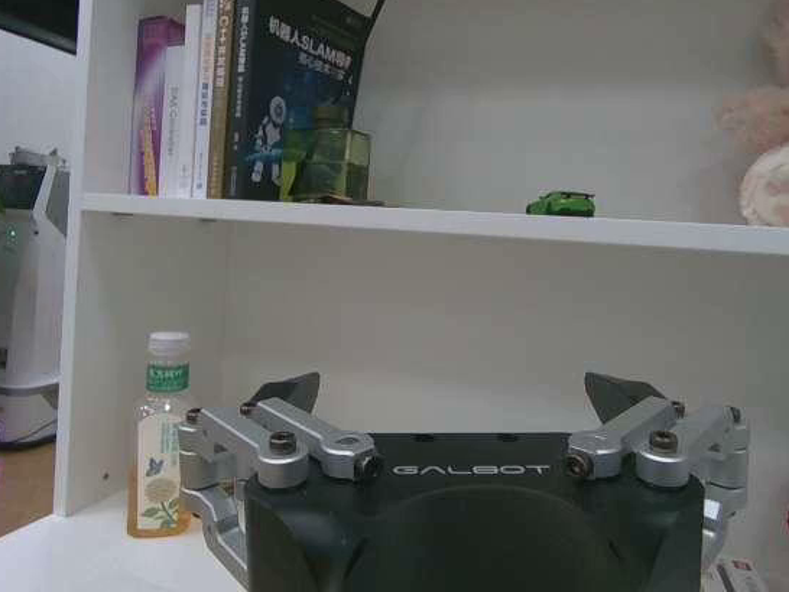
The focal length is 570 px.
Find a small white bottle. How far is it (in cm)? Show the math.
Location: (156, 513)
Edges: (156, 536), (169, 333)
Size in the image = sqrt((169 - 156)^2 + (536 - 333)^2) = 203 px
Actual size: about 20.4 cm
Distance from the camera = focal length * actual size / size in the image = 570 * 20.4 / 203 = 57.3 cm
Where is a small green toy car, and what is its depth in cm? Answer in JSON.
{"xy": [558, 202], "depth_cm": 46.7}
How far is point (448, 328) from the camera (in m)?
0.70
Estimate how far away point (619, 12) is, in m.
0.64
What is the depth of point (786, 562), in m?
0.58
